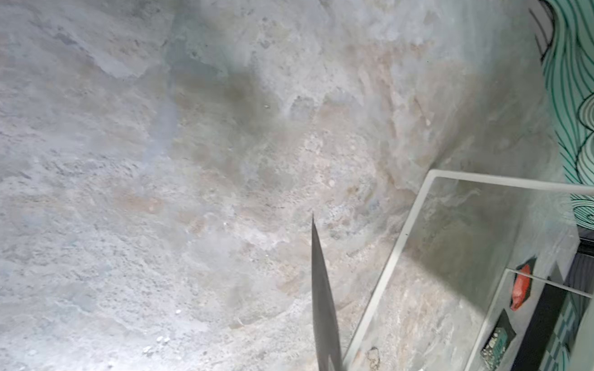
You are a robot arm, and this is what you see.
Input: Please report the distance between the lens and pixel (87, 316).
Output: 6.4 inches.
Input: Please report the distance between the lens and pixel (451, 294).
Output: 13.9 inches.
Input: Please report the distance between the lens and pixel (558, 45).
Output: 15.2 inches.
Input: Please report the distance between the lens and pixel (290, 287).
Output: 8.7 inches.
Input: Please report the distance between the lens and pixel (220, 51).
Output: 7.0 inches.
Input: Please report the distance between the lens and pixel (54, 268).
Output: 6.1 inches.
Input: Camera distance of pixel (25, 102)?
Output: 5.6 inches.
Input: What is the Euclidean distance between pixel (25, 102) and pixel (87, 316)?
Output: 3.7 inches.
